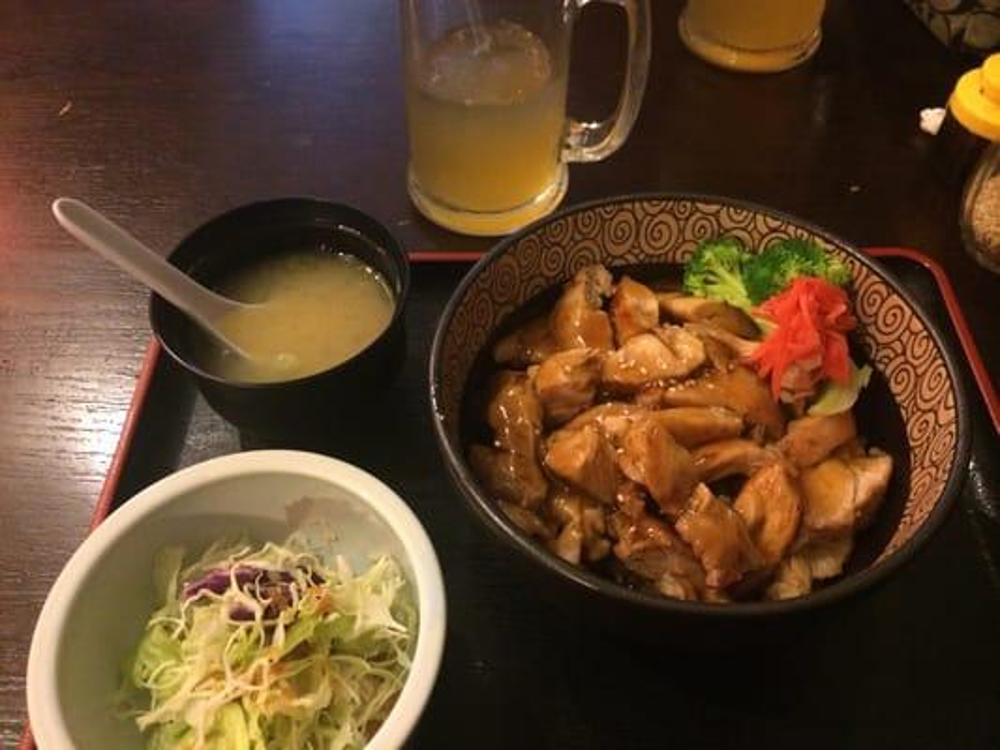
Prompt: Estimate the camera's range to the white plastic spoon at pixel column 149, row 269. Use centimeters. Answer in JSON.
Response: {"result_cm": 50.1}

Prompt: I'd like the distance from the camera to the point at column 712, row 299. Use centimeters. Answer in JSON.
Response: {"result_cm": 51.6}

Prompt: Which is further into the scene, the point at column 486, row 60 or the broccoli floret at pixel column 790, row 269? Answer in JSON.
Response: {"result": "point at column 486, row 60"}

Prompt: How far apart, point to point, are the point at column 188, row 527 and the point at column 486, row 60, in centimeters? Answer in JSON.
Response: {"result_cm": 24.6}

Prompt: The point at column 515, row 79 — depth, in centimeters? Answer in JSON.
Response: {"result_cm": 59.0}

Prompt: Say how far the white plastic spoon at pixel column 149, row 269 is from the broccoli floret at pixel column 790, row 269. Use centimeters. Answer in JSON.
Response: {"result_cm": 23.2}

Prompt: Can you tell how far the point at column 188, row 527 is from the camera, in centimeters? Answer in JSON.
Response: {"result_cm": 47.0}

